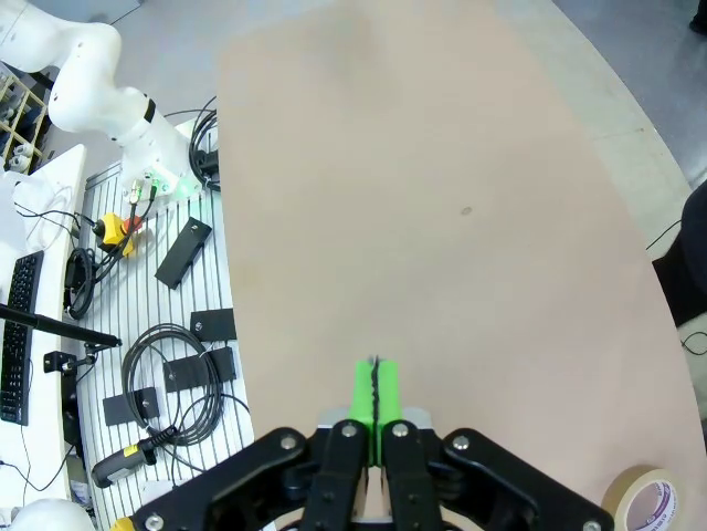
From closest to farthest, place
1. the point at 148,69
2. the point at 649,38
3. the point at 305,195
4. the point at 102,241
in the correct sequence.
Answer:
the point at 305,195 < the point at 102,241 < the point at 649,38 < the point at 148,69

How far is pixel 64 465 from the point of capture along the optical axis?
23.85 inches

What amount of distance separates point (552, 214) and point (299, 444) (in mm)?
510

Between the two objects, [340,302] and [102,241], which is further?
[102,241]

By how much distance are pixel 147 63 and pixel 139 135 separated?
2.226 metres

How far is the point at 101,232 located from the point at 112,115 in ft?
0.916

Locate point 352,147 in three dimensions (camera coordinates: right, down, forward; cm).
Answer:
(-0.2, -19.8, 59.6)

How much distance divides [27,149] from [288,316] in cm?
295.6

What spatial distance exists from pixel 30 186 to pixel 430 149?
45.44 inches

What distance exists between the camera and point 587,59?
1.592 metres

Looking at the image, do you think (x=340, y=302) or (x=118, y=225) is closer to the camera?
(x=340, y=302)

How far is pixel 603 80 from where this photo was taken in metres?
1.537

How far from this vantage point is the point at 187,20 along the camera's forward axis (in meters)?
2.336

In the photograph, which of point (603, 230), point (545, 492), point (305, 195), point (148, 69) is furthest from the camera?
point (148, 69)

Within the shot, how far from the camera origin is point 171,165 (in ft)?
2.563

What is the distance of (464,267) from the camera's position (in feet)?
1.643

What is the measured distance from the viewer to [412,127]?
0.587 meters

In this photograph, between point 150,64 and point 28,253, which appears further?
point 150,64

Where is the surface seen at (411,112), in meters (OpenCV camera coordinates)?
(0.093, -0.263, 0.598)

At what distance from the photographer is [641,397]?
0.397 m

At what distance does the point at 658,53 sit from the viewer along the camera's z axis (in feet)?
5.055

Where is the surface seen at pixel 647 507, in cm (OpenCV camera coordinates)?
(36.8, 29.1, 33.0)

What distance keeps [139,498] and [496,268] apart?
774mm
